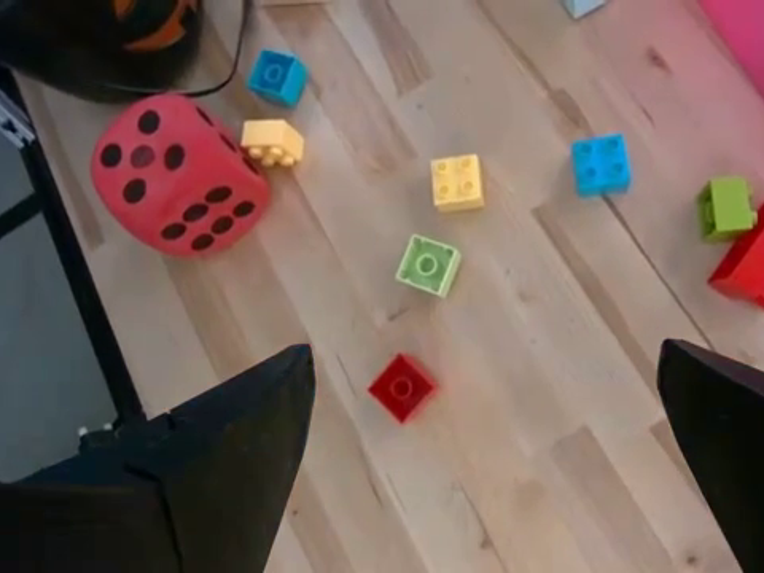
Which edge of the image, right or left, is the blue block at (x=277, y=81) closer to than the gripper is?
Left.
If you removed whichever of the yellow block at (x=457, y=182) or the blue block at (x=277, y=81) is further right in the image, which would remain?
The blue block.
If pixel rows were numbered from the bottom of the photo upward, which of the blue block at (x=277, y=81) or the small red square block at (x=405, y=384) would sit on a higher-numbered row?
The blue block.
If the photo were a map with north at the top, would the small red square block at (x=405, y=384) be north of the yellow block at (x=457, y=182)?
No.
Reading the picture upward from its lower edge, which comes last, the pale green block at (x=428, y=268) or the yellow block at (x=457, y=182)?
The yellow block.
